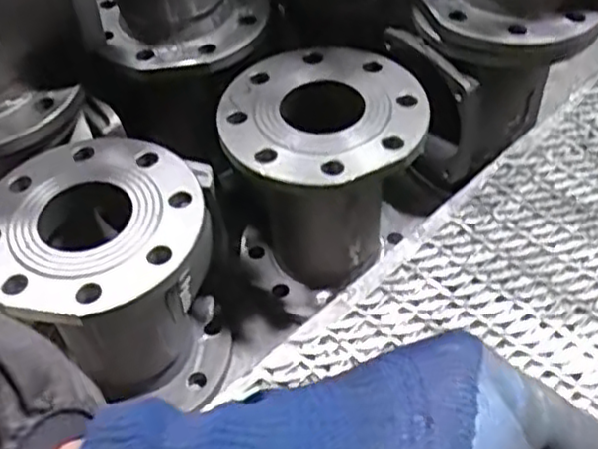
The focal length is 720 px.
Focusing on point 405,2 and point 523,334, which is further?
point 405,2

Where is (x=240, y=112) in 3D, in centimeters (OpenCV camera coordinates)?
(-5.3, -10.3, 66.0)

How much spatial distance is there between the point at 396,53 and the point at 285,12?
137 mm

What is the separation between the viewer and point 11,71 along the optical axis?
2.116 feet

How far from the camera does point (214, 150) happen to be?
2.793ft

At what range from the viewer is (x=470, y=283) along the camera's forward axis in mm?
563

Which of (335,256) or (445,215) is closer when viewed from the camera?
(445,215)

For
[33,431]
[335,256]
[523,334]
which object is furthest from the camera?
[335,256]

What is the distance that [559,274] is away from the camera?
1.844ft

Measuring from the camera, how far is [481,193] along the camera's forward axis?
0.608 m

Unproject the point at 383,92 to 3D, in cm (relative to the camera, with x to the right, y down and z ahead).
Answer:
(7.8, -12.3, 67.2)

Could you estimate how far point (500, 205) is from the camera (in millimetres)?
604

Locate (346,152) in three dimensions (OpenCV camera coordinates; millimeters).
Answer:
(41, -62, 621)

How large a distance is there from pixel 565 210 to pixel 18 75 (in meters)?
0.505

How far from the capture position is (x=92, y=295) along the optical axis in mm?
553

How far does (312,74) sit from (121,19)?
0.203 m

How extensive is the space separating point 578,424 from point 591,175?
479mm

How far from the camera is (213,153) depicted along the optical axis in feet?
2.811

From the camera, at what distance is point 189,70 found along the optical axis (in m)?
0.682

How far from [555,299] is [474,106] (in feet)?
0.878

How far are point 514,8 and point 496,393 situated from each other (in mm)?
589

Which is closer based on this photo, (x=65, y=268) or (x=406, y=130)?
(x=65, y=268)

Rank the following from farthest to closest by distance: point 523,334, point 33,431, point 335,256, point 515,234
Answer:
1. point 335,256
2. point 515,234
3. point 523,334
4. point 33,431
